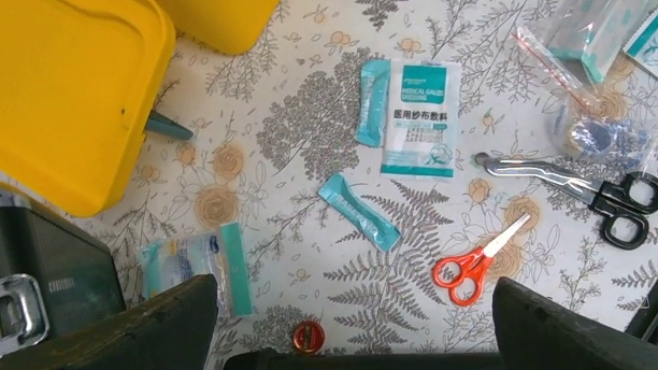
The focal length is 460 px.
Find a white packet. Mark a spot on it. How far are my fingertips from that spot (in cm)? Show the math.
Where the fingertips would meet: pixel (350, 285), depth ≈ 14.9 cm
White packet: pixel (423, 105), depth ≈ 38.1 cm
Forward = object depth - fingertip depth = 38.1 - 14.9 = 23.2 cm
Right of the fingertips ≈ 5.7 cm
Down from the fingertips ≈ -11.8 cm
Total distance = √(forward² + right² + down²) = √(23.2² + 5.7² + (-11.8)²) = 26.6 cm
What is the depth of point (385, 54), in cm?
39.1
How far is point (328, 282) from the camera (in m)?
0.385
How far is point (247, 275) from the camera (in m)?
0.377
